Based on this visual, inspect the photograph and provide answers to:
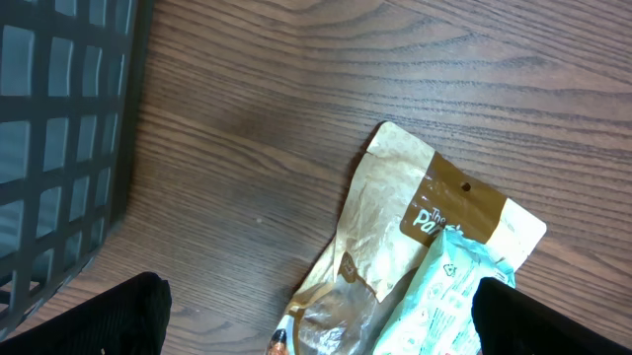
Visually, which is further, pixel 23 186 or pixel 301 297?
pixel 301 297

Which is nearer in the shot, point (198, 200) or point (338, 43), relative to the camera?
point (338, 43)

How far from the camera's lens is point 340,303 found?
0.776 feet

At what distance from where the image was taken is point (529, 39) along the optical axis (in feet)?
0.730

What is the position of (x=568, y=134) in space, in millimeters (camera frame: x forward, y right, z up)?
(234, 186, 32)

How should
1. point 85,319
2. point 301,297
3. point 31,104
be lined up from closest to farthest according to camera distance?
point 85,319, point 31,104, point 301,297

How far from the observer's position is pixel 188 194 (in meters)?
0.260

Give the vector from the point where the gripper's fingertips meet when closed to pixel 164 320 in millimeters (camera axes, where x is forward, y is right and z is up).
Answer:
(4, -47, -11)

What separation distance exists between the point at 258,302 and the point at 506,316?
233mm

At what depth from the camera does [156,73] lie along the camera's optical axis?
0.240m

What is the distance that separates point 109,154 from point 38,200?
6.0cm

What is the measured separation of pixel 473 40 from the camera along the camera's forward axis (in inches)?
8.83

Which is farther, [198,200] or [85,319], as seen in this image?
[198,200]

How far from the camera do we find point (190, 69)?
238 mm

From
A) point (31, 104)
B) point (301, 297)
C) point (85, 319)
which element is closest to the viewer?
point (85, 319)

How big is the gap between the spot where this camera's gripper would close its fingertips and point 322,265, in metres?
0.169

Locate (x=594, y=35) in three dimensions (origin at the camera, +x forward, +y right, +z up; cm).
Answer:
(22.0, 19.3, 9.9)

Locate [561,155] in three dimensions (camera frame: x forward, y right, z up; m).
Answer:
(0.238, 0.183, 0.017)

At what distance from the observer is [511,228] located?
24.2cm

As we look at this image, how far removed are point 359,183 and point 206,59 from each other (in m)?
0.145

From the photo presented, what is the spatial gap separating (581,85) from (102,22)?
1.009 feet

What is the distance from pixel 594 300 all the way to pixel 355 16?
29.6 centimetres

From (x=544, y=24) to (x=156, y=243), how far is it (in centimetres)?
34.0

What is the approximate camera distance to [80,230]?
0.192 metres

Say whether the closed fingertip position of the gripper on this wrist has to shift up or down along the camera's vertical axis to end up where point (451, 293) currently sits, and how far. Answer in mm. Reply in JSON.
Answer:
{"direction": "down", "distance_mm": 44}

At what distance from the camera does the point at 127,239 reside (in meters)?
0.272

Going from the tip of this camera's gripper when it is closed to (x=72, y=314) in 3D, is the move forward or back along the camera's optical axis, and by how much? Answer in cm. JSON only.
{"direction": "back", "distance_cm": 2.8}
